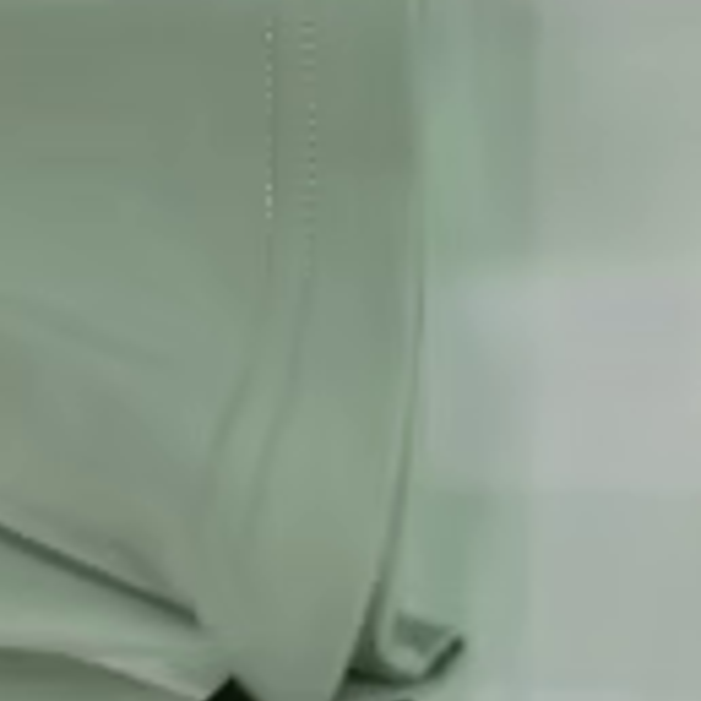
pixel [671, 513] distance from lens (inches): 8.3
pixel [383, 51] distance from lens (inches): 7.9
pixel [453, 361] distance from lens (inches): 8.3
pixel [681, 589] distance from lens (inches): 8.5
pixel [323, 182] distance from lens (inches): 8.2
